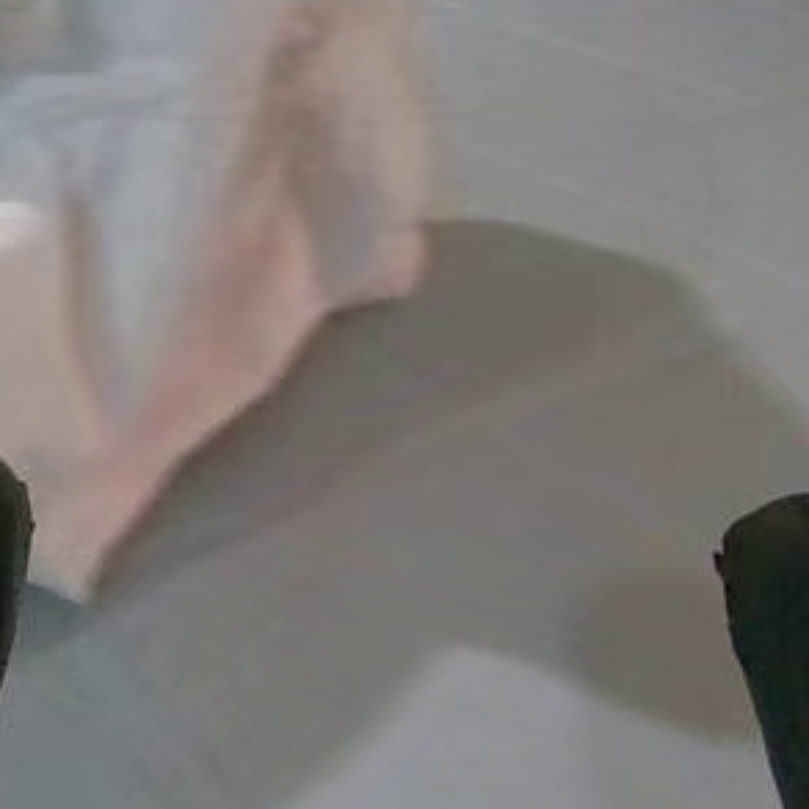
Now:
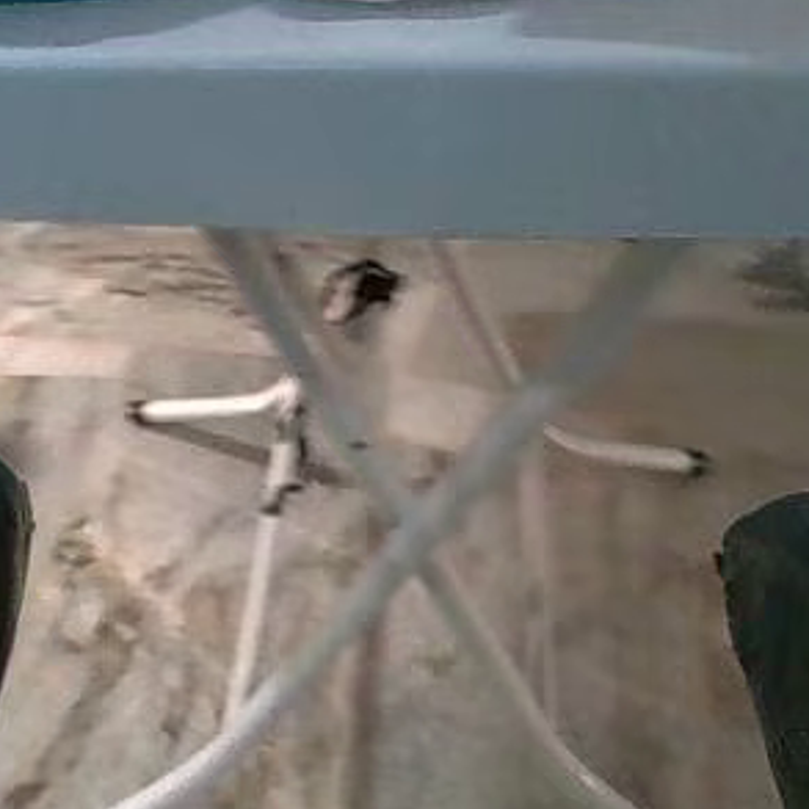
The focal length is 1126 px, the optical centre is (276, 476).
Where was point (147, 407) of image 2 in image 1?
out of view
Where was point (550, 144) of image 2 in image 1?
out of view
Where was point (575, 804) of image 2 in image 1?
out of view
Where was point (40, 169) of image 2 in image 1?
out of view
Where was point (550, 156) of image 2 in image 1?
out of view
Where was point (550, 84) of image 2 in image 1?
out of view
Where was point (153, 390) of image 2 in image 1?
out of view
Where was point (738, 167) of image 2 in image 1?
out of view
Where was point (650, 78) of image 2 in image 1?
out of view
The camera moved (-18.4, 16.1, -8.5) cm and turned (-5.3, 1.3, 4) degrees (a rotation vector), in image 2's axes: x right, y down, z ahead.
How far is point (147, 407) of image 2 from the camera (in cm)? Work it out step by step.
Same point in image 1: out of view, so can't triangulate
Estimated depth ~ 120.4 cm
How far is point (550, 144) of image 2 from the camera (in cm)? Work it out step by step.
Same point in image 1: out of view, so can't triangulate
Estimated depth ~ 23.4 cm
